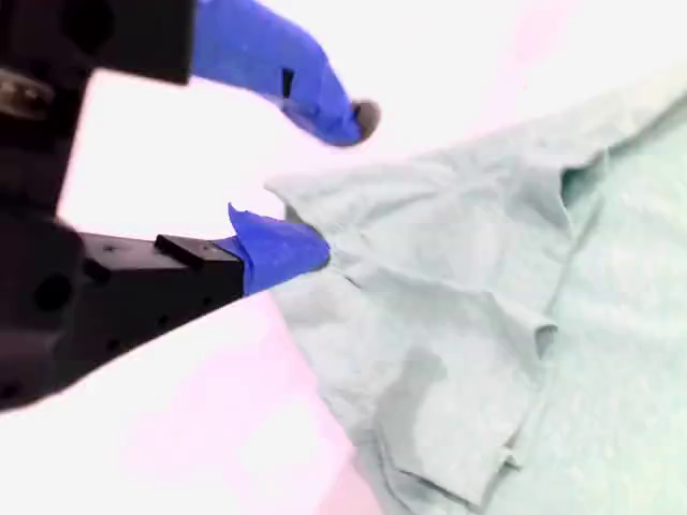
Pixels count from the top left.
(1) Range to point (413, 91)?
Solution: about 23.0 centimetres
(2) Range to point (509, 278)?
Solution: about 16.1 centimetres
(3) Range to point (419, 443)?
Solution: about 15.5 centimetres
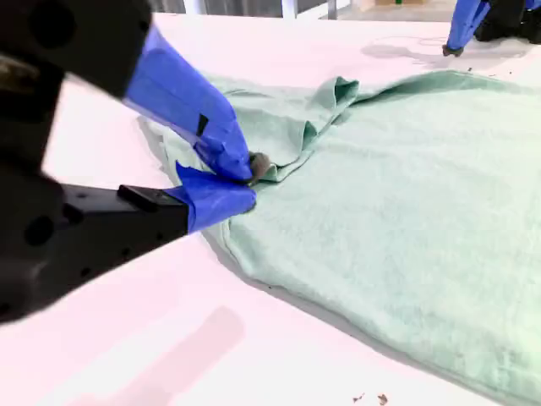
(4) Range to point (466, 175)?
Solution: about 15.6 centimetres
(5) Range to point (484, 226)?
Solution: about 13.1 centimetres
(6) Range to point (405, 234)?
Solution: about 13.1 centimetres
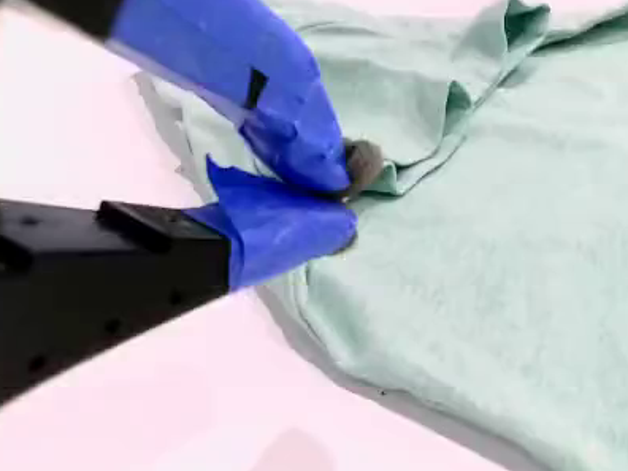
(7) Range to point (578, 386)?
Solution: about 11.0 centimetres
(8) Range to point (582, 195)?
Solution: about 15.2 centimetres
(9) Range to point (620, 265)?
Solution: about 13.1 centimetres
